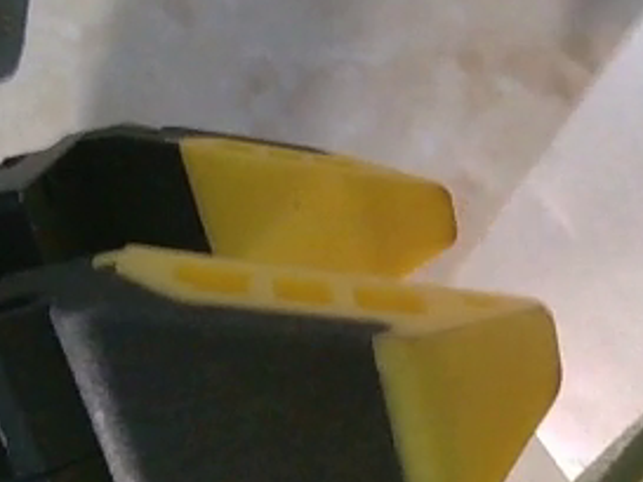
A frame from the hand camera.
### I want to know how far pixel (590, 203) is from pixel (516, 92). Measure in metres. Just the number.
0.089

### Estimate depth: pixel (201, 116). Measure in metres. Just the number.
0.358

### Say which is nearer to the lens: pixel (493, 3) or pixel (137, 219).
pixel (137, 219)

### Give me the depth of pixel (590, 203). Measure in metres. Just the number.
0.167

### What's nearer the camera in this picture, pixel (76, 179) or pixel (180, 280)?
pixel (180, 280)

